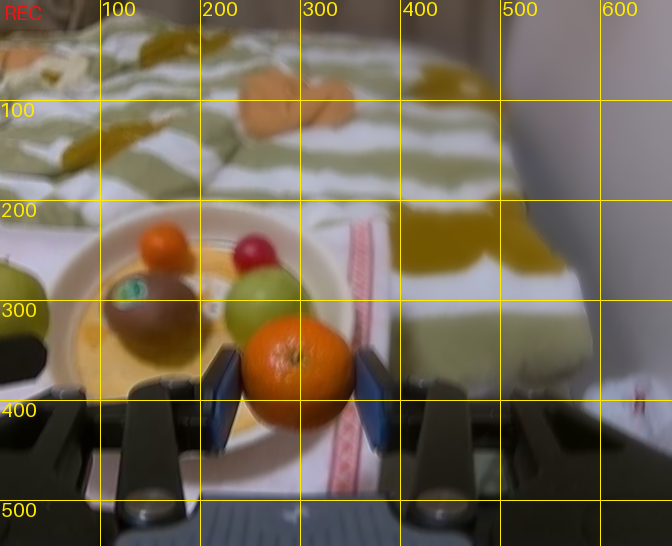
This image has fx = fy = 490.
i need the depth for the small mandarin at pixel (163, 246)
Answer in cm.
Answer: Approximately 33.2 cm.
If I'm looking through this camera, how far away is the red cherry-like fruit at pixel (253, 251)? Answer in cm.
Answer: Approximately 33.9 cm.
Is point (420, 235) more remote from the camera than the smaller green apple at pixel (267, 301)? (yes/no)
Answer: Yes.
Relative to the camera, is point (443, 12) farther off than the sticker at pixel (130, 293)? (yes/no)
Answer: Yes.
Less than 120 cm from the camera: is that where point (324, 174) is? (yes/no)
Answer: Yes.
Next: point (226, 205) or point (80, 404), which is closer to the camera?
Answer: Point (80, 404).
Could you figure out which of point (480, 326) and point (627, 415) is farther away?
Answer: Point (627, 415).
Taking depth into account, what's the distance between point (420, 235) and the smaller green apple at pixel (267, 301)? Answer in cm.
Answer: Approximately 30.1 cm.
